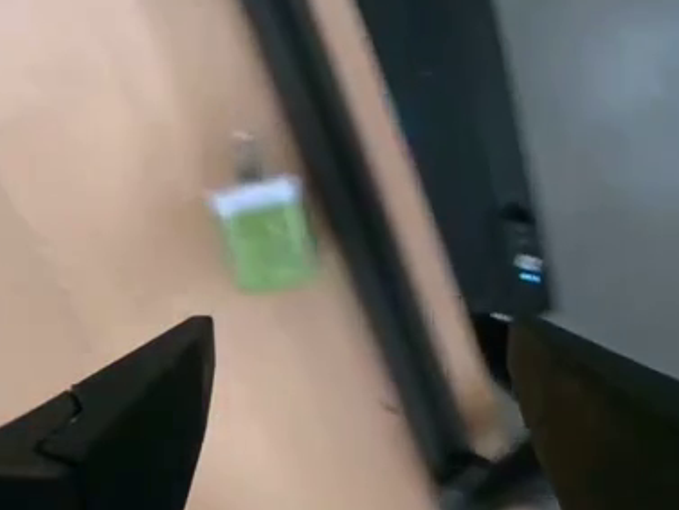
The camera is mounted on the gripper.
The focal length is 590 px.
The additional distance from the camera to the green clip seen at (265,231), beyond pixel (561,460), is 9.8 centimeters.
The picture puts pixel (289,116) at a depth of 20.2 centimeters.
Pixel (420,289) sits 22.3 centimeters from the camera.
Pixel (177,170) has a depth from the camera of 20.4 centimeters.
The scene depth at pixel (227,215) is 18.5 centimeters.
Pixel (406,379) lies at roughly 22.4 centimeters from the camera.
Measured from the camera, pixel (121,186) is 20.1 centimeters away.
